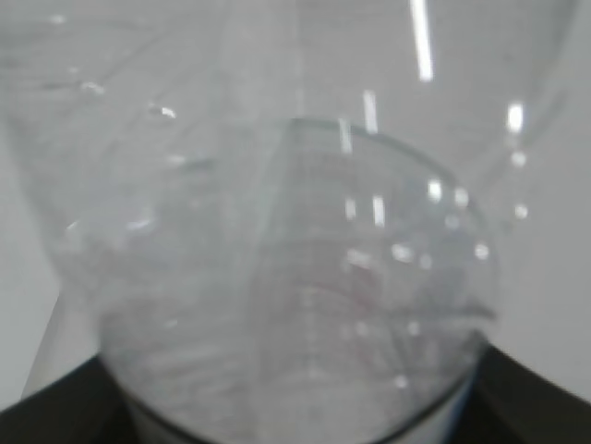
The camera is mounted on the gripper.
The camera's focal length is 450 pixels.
<question>Distance of pixel (40, 337) from the lens?
(A) 17 inches
(B) 11 inches</question>
<answer>A</answer>
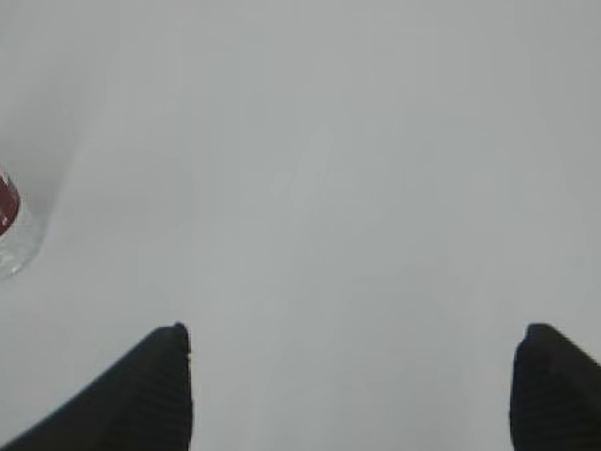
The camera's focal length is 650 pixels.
<question>Distance of pixel (508, 315) from the lens?
(A) 10 inches
(B) 15 inches</question>
<answer>B</answer>
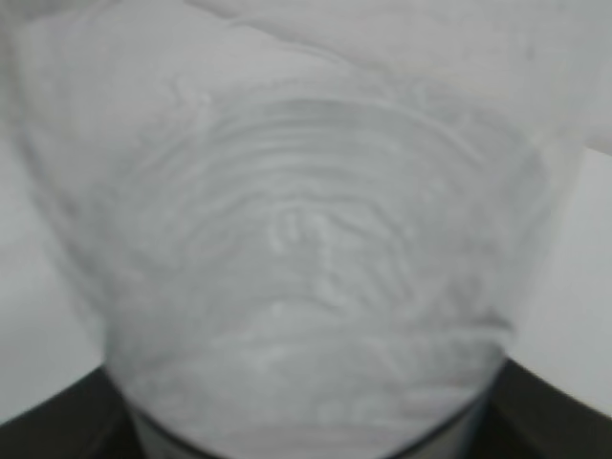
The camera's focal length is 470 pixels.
<question>Distance of pixel (10, 369) from the lens?
(A) 18 inches
(B) 11 inches</question>
<answer>B</answer>
